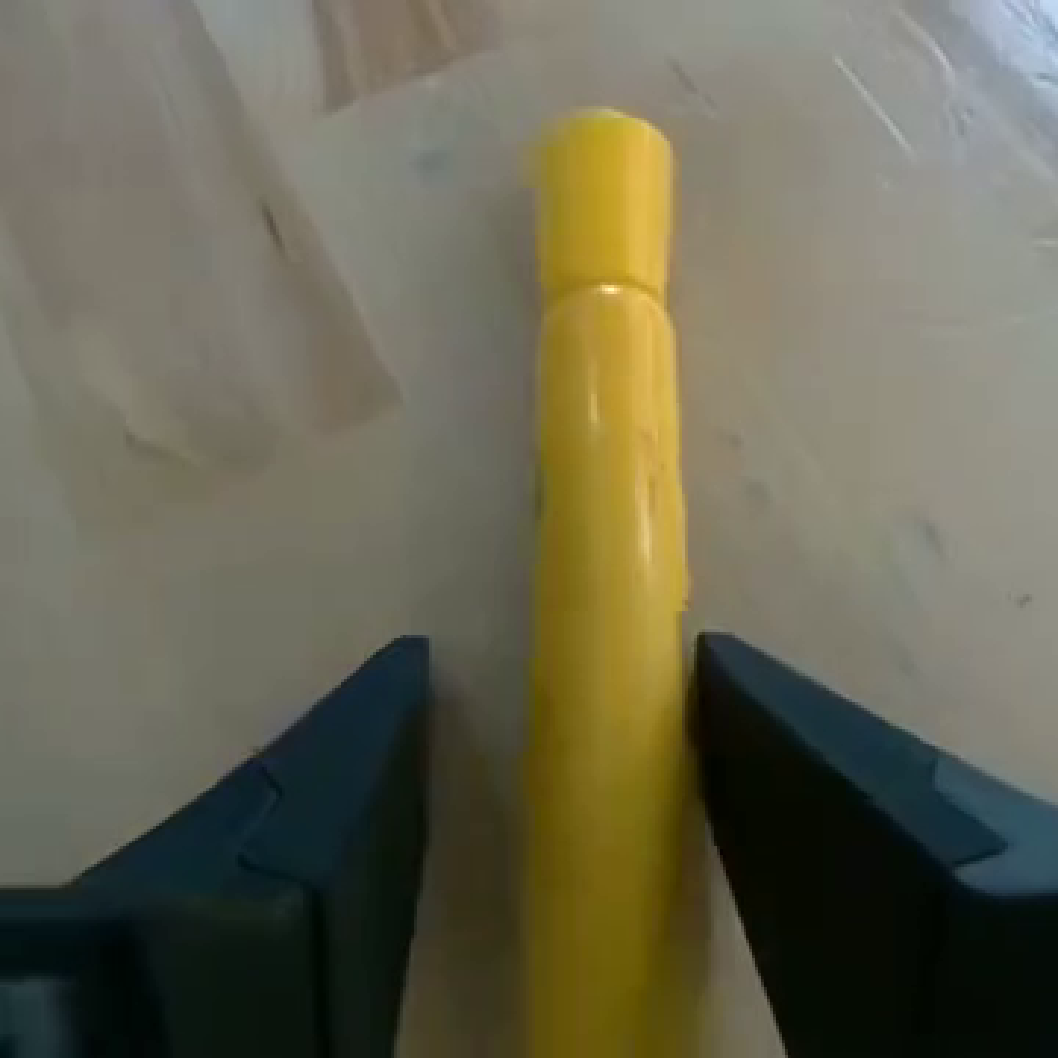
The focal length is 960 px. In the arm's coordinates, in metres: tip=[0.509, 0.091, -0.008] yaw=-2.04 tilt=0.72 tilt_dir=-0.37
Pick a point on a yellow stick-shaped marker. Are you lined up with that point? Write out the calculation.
Yellow stick-shaped marker: pixel (603, 504)
Going straight down, the gripper lands at: (580, 684)
Error right in the picture ≈ 0.003 m
Error up in the picture ≈ 0.016 m
Picture right, in the arm's axes = (cos(yaw), sin(yaw)) = (cos(-2.04), sin(-2.04)) = (-0.452, -0.892)
Picture up, in the arm's axes = (-sin(yaw), cos(yaw)) = (0.892, -0.452)
Move = error right × picture right + error up × picture up = 0.003 × (-0.452, -0.892) + 0.016 × (0.892, -0.452) = (0.013, -0.010) m
Goal = tip + move = (0.509, 0.091) + (0.013, -0.010) = (0.522, 0.081) m
Distance to move = √(0.013² + (-0.010)²) = 0.016 m
Lined up (within 0.02 m)? 0.016 < 0.02, so yes
